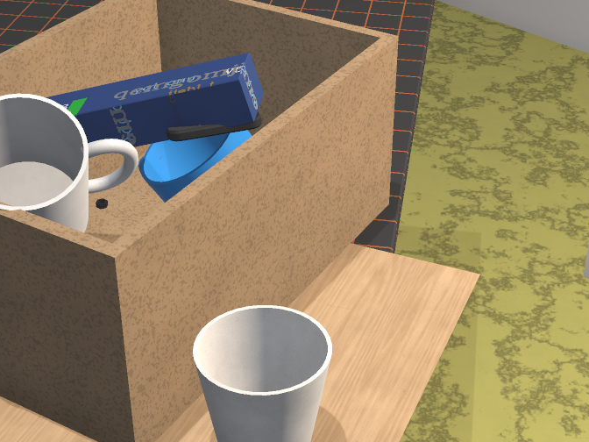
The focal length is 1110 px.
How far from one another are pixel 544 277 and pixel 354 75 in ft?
4.89

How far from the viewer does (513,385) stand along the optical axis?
2.01 m

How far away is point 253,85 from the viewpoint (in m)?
0.85

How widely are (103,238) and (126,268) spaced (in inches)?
11.99

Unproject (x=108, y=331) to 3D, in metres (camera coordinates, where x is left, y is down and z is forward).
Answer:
(0.118, 0.070, 0.709)

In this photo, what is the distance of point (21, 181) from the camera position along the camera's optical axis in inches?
32.42

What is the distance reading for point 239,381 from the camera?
786mm

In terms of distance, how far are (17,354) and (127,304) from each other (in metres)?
0.13

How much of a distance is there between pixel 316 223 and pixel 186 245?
192mm

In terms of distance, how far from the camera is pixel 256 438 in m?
0.72

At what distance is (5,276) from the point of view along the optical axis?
2.426 feet

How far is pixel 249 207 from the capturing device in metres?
0.80

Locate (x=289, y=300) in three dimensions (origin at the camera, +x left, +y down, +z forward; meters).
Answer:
(0.004, 0.065, 0.904)

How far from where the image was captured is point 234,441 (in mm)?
735

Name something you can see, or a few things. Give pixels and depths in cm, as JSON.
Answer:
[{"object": "cup", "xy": [263, 365], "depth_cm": 78.7}, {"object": "box", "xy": [168, 101], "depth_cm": 83.2}, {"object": "mug", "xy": [32, 159], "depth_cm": 82.8}]
